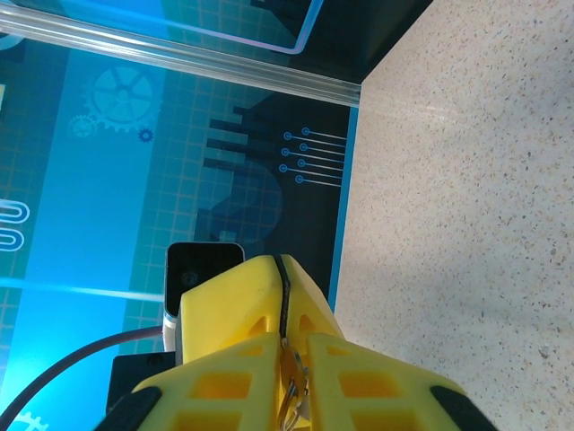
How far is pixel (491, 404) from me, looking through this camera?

28.4 centimeters.

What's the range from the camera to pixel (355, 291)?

60.2 centimeters.

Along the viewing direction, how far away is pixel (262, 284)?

9.5 centimeters.

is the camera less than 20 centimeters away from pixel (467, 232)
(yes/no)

No.

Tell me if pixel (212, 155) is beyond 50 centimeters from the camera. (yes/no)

Yes.

